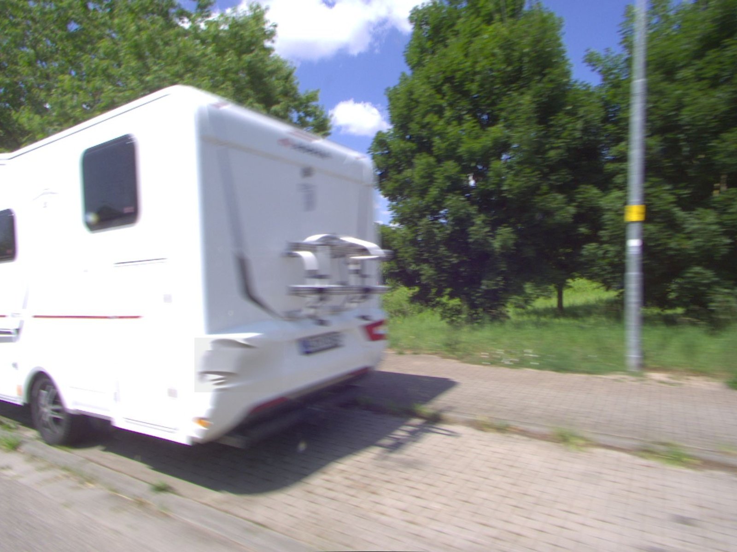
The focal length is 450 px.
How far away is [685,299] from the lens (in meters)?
10.2

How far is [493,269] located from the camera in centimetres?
1173

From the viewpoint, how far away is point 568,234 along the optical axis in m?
11.9

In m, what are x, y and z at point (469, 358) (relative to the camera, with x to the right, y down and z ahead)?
(1.60, 1.25, 7.14)

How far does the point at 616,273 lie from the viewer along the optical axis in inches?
451

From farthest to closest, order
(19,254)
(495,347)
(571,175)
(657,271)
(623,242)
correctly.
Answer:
1. (571,175)
2. (623,242)
3. (657,271)
4. (495,347)
5. (19,254)

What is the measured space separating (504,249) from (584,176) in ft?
10.2

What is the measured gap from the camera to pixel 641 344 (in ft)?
21.4

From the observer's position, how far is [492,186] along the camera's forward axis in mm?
11574

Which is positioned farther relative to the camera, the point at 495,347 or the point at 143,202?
the point at 495,347

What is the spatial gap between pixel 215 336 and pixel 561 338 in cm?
636

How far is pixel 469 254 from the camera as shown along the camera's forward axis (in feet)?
45.7

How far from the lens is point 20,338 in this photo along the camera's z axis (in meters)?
4.34

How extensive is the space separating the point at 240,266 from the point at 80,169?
5.49ft

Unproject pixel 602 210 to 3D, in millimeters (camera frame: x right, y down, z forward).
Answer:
(5963, -1608, 11554)

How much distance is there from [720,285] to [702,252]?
84 centimetres

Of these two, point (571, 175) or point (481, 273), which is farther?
point (481, 273)

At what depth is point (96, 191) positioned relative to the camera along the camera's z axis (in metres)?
3.68

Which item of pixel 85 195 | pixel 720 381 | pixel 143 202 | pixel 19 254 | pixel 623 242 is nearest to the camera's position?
pixel 143 202

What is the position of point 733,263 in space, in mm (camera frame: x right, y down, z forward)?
(8426, -266, 10436)

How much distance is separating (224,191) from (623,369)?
5625 millimetres

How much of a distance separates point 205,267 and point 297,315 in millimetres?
867
